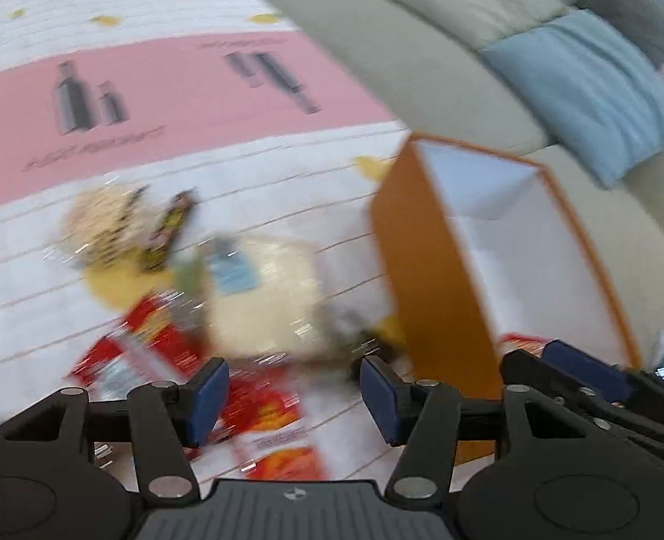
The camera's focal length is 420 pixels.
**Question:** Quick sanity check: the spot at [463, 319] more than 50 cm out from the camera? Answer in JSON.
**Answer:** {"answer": false}

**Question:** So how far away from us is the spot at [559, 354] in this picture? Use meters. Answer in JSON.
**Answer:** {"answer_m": 0.213}

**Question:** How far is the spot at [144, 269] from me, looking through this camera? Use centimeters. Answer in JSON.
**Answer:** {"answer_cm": 32.2}

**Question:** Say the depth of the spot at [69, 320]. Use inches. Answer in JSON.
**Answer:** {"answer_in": 11.1}

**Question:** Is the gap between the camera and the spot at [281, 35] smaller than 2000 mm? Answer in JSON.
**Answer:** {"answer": true}

